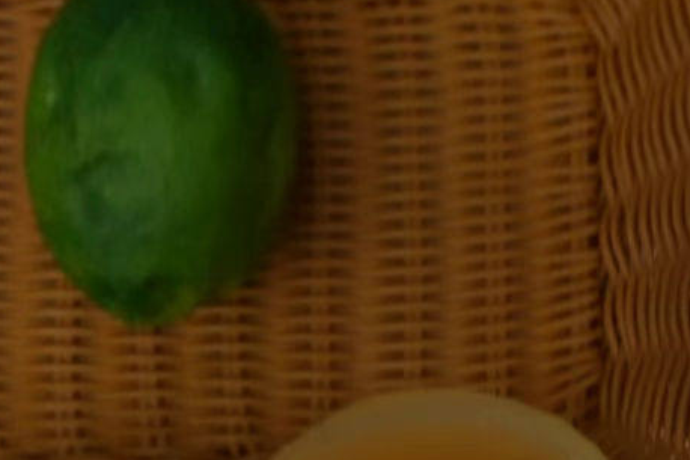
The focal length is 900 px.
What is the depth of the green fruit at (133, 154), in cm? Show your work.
Physical size ≈ 6.4 cm
Edge pixels: (26, 154), (294, 154)
Apparent size = 294 - 26 = 268 px
Depth = focal length × physical size / apparent size = 900 × 6.4 / 268 = 21.5 cm
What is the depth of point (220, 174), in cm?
21.9
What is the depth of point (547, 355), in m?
0.27
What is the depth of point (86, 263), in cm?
21.6
